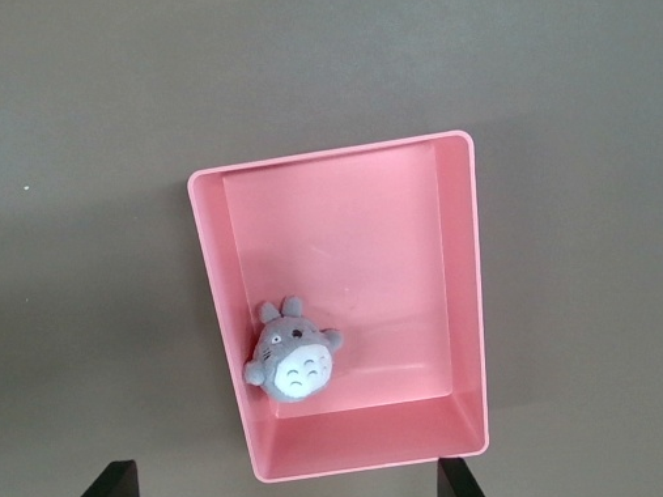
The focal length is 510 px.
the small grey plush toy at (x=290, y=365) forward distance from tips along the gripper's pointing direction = 339 millimeters
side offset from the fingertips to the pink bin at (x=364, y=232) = Right by 59 millimeters
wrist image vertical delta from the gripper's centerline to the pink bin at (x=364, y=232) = Up by 70 millimeters
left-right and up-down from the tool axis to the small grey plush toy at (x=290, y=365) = Left by 17 millimeters and down by 62 millimeters
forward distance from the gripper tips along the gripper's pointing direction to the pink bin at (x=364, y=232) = 385 millimeters
